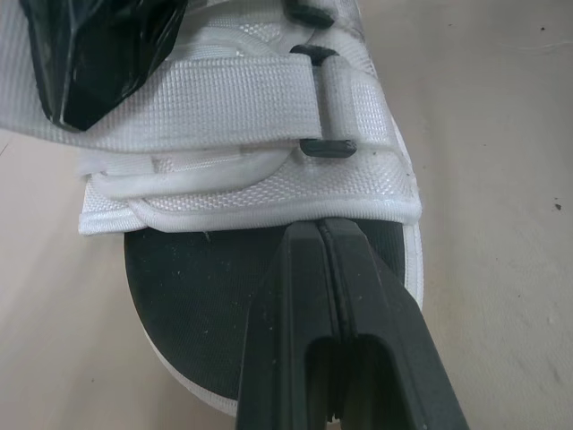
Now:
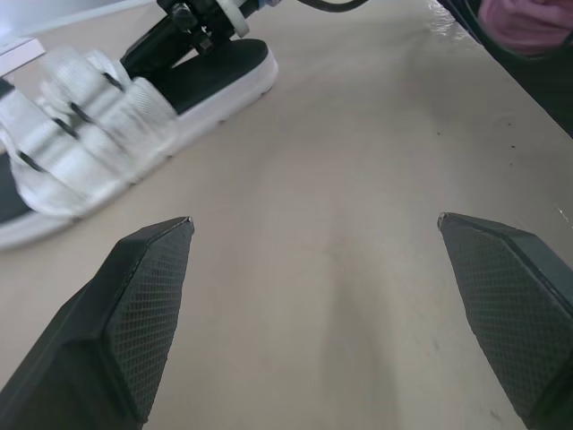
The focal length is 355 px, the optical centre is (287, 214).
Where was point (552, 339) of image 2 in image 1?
on the gripper
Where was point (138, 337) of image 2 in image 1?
on the gripper
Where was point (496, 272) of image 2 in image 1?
on the gripper
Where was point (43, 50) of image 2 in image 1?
out of view
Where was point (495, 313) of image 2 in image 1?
on the gripper
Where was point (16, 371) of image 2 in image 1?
on the gripper
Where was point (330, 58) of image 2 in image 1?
out of view
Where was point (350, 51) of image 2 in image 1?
out of view
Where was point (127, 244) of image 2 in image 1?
on the gripper
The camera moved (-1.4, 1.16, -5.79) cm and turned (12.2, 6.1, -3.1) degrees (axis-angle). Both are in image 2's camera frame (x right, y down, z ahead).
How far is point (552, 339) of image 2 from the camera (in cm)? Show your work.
Match in image 1: it moves with the camera, so can't triangulate
Depth by eye: about 5.9 cm
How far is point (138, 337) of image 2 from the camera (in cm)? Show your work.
Match in image 1: it moves with the camera, so can't triangulate
Depth by eye: about 6.5 cm
